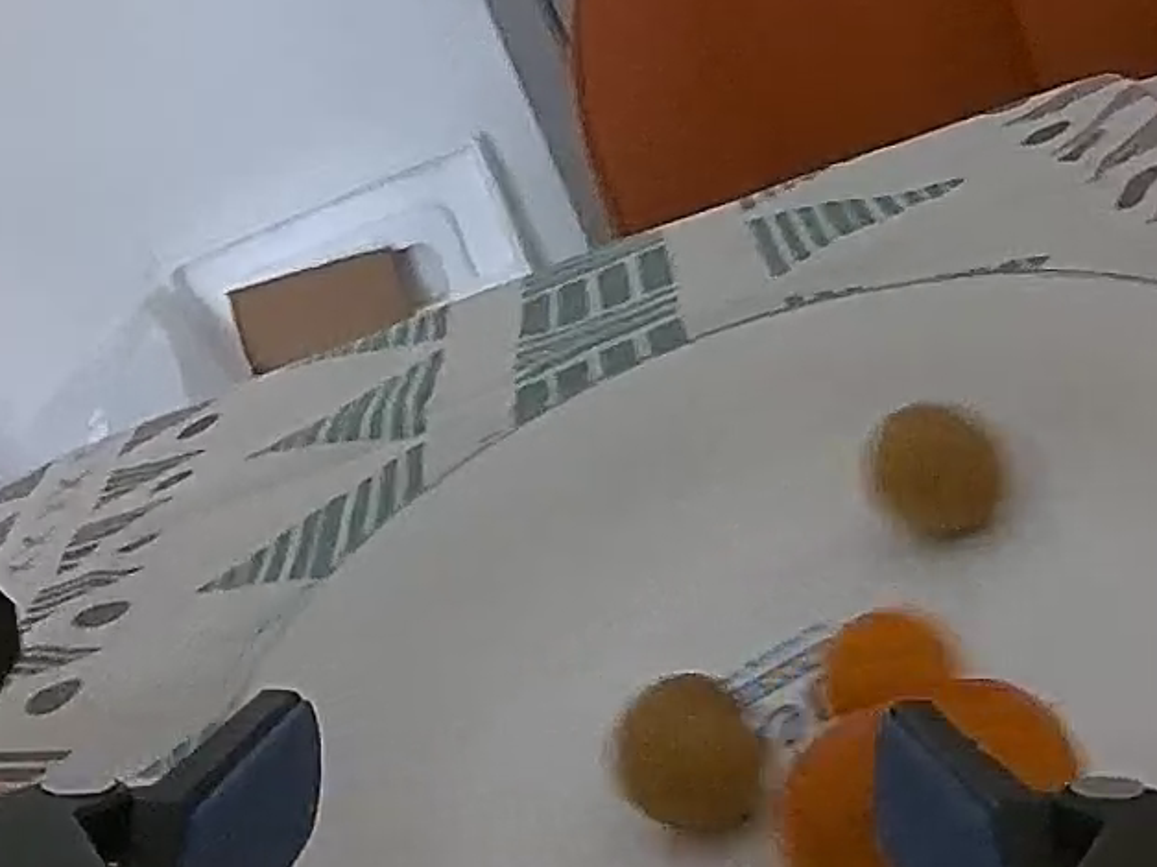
How far should the jaws open to grab the small fruit near [687, 759]?
A: 2 centimeters B: 1 centimeter
A
How far into the scene is the small fruit near [687, 759], counting from the camera?
A: 11 centimeters B: 43 centimeters C: 22 centimeters D: 6 centimeters
C
Could you estimate how far the orange fruit near [892, 652] is from the camera?
A: 45 centimeters B: 22 centimeters
B
